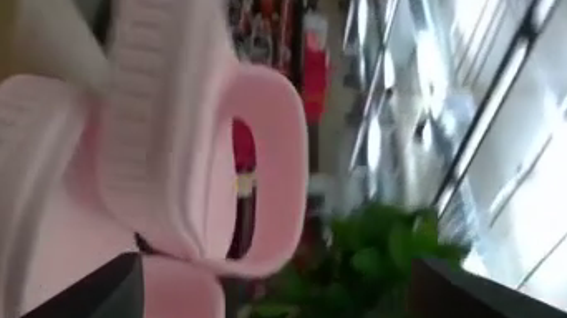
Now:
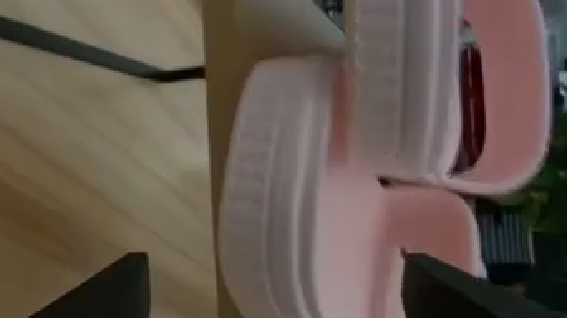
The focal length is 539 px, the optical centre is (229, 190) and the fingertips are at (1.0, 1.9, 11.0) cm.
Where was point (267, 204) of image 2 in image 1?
out of view
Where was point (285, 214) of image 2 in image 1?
[1, 227]
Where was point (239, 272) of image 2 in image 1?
out of view
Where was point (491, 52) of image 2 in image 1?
[264, 154]
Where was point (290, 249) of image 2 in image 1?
out of view
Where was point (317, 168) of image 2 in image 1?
[49, 184]
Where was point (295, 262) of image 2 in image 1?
[2, 284]
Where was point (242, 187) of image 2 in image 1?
out of view
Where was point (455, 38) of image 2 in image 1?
[212, 95]
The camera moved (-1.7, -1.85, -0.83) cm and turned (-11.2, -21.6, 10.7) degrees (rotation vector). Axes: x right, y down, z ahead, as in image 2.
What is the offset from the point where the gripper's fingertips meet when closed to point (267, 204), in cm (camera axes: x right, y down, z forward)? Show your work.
Match in image 1: out of view, so can't triangulate
Estimated depth ≈ 14.8 cm
Right of the camera = (x - centre x) × depth / focal length = (267 - 229) × 14.8 / 539 = 1.0 cm
Down from the camera = (y - centre y) × depth / focal length = (204 - 190) × 14.8 / 539 = 0.4 cm
From the fingertips = (right, down, depth) - fingertips = (1.0, 0.4, 14.8) - (1.0, 1.9, 11.0) = (0.0, -1.5, 3.8) cm
Between the fingers? no
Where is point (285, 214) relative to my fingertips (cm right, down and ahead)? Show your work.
Match in image 1: (1, 227)
Lens distortion: small
With the camera's turn undone = (1, 227) rotated by (11.2, 21.6, -10.7) degrees = (216, 142)
Disparity in y = 142 - 214 = -72 px
Pixels from centre = 142 - 190 = -48 px
Depth = (focal length × move down - pixels from centre × move ahead) / disparity = (539 × (-1.85) - (-48) × (-0.83)) / (-72) = (-997.15 - 39.84) / (-72) = -1036.99 / (-72) = 14.4 cm
Right of the camera = (x - centre x) × depth / focal length = (285 - 229) × 14.4 / 539 = 1.5 cm
Down from the camera = (y - centre y) × depth / focal length = (214 - 190) × 14.4 / 539 = 0.6 cm
From the fingertips = (right, down, depth) - fingertips = (1.5, 0.6, 14.4) - (1.0, 1.9, 11.0) = (0.5, -1.3, 3.4) cm
Between the fingers? no
